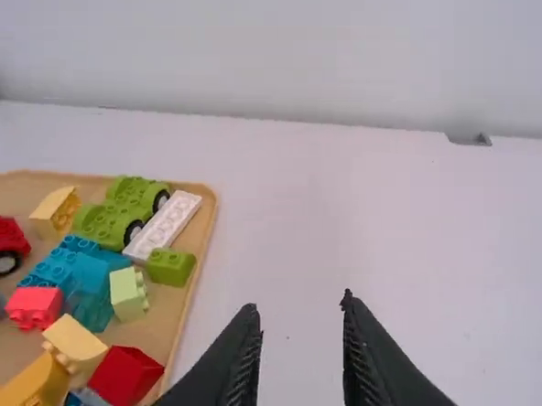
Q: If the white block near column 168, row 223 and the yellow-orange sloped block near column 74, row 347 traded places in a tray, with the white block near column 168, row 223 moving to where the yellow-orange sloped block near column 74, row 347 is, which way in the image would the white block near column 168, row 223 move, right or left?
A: left
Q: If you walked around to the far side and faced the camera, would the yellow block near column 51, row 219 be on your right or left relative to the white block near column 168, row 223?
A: right
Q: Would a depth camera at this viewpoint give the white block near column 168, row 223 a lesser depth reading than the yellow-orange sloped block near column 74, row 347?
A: no
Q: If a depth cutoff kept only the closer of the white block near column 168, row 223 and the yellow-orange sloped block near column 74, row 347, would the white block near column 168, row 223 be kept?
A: no
